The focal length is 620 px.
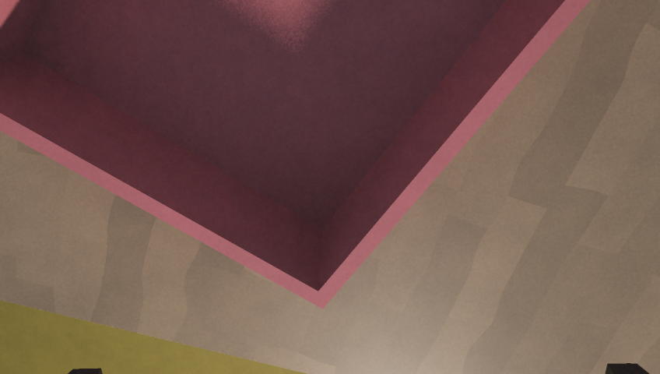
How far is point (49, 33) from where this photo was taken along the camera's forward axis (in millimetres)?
198

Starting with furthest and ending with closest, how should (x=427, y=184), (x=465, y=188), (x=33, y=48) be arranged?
(x=465, y=188) > (x=33, y=48) > (x=427, y=184)

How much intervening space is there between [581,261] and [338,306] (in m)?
0.096

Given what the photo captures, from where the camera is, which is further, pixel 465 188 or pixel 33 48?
pixel 465 188

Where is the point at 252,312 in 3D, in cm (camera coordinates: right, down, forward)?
(-3.2, 5.1, 25.3)

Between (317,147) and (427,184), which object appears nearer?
(427,184)

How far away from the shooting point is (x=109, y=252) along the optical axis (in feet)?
0.791

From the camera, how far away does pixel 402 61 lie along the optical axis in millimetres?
200

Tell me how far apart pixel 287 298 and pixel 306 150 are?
0.222 ft

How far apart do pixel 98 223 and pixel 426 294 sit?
130 millimetres

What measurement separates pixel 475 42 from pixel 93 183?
5.63 inches

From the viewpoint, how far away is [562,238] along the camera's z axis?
0.233 metres

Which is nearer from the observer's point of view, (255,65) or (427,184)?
(427,184)

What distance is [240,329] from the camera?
10.15 inches

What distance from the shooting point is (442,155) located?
174 mm

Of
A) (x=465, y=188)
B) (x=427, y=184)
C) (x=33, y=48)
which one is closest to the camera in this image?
(x=427, y=184)

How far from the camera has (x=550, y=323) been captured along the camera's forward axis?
0.253m

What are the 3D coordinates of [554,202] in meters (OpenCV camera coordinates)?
(0.082, 0.006, 0.226)

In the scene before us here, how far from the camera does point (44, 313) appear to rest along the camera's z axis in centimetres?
111.0

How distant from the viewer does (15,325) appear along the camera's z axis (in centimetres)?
112.4

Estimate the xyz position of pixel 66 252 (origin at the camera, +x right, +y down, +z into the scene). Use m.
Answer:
(-0.102, 0.025, 0.241)

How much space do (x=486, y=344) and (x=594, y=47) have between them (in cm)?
12.7

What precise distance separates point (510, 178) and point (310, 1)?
9.4 cm
